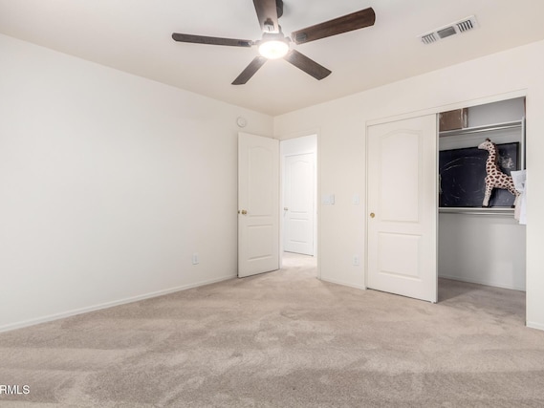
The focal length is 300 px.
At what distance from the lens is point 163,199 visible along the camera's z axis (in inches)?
139

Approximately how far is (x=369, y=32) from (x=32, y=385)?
3.42m

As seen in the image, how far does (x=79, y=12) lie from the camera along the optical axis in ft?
7.17

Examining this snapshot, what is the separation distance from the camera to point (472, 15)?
2.24 m

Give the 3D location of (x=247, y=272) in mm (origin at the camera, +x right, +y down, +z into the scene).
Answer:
(-367, 1007, 4358)

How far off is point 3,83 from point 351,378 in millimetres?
3524

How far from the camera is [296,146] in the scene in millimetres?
6415

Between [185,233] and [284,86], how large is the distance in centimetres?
217

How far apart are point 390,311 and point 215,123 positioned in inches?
123

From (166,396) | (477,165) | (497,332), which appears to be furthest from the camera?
(477,165)

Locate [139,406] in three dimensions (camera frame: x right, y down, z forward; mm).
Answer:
(-723, 1101, 1609)

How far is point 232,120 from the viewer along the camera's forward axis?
428cm

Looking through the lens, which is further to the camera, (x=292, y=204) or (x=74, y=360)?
(x=292, y=204)

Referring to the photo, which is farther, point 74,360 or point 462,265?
point 462,265

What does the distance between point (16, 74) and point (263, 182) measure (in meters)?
3.01

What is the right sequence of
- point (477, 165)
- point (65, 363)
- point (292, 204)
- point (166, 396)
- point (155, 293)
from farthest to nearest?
point (292, 204)
point (477, 165)
point (155, 293)
point (65, 363)
point (166, 396)

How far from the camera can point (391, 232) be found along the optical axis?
11.8 feet

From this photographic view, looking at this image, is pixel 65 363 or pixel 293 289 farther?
pixel 293 289

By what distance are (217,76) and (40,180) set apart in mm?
2013

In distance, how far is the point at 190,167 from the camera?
3.80 metres

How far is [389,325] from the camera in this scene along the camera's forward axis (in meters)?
2.69

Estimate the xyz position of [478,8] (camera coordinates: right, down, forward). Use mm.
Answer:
(1486, -1412, 2169)

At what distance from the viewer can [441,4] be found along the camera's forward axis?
2120mm
